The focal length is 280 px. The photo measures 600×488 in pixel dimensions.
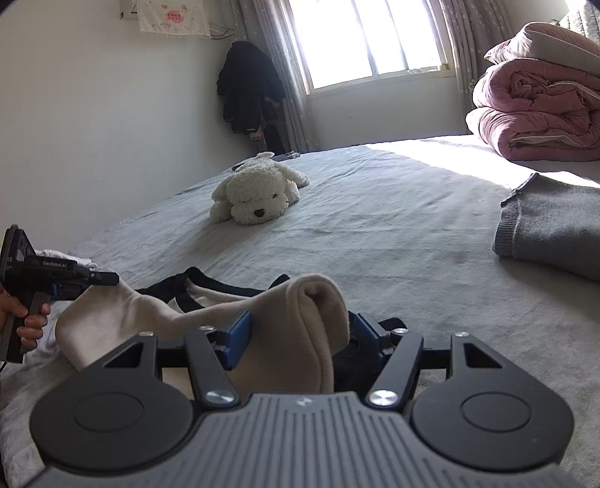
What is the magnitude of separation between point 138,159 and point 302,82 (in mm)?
1661

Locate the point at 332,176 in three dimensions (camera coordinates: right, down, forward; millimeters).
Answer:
(86, -209, 780)

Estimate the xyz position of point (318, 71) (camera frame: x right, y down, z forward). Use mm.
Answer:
(167, -1756, 2360)

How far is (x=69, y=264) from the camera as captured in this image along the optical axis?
0.253m

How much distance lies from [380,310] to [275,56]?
8.918ft

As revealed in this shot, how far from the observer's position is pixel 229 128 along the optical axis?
8.015ft

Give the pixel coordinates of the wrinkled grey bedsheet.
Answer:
(375, 225)

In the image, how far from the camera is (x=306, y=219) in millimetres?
485

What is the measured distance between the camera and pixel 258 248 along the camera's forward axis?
1.391 feet

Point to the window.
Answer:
(368, 38)

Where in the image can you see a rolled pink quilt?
(536, 113)

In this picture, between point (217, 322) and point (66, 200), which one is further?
point (66, 200)

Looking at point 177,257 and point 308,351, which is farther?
point 177,257

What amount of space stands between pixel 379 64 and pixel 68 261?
2.702 metres

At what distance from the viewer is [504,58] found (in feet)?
2.171

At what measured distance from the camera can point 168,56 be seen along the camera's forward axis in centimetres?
173.0

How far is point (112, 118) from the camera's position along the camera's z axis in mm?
1473

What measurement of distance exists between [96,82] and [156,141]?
28.23 inches

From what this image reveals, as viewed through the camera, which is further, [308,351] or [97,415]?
[308,351]

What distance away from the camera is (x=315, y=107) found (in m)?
2.430

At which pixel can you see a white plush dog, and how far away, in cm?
(255,192), 52.2 cm

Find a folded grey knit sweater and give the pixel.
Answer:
(555,233)
